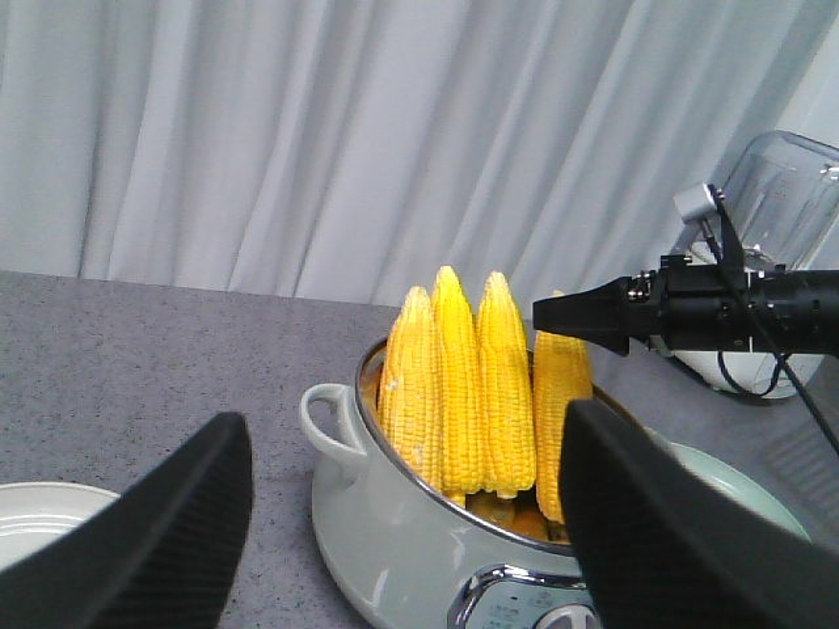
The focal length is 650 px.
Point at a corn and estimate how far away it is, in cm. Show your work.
Position in the image: (502, 341)
Edge pixels: (500, 272), (511, 496)
Size in pixels = sqrt((511 - 500)**2 + (496 - 272)**2) = 224 px
Physical size ~ 18.4 cm
Depth = focal length * physical size / size in pixels = 650 * 18.4 / 224 = 53.4 cm
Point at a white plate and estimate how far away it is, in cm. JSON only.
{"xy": [39, 511], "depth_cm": 42.3}
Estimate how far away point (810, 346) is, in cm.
40.9
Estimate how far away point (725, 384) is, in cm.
94.9
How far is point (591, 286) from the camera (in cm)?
100.7
